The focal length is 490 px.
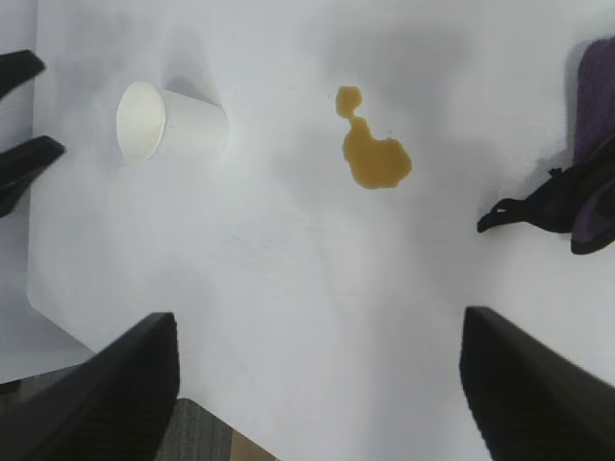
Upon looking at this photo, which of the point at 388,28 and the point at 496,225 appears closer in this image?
the point at 496,225

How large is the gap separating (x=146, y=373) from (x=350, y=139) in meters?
0.301

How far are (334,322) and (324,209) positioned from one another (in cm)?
9.0

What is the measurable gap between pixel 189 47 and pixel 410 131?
26.5cm

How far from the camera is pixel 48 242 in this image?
684 millimetres

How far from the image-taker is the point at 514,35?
0.306 metres

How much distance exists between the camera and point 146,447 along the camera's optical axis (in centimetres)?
10.1

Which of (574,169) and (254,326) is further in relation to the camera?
(254,326)

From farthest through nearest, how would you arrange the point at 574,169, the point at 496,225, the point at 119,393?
the point at 496,225 > the point at 574,169 > the point at 119,393

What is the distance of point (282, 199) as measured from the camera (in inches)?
16.64

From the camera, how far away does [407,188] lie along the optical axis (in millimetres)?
350

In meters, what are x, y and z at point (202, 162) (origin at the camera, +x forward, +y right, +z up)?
(0.485, -0.107, 0.056)

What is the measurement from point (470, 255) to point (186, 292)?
29.5cm

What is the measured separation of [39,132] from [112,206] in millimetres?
215

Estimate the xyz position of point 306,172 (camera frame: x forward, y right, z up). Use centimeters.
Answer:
(40.6, -0.4, 3.9)

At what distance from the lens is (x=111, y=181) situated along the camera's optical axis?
0.585 meters

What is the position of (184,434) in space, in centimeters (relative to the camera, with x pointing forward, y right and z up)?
(172.0, -43.5, -74.6)

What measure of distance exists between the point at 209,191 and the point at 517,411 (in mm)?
414

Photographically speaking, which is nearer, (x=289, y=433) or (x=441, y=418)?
(x=441, y=418)

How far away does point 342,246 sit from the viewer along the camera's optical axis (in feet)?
1.261

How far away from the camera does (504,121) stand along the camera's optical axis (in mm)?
310

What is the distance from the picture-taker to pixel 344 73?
1.257ft

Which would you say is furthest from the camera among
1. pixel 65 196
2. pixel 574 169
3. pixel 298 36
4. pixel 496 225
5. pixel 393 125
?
pixel 65 196
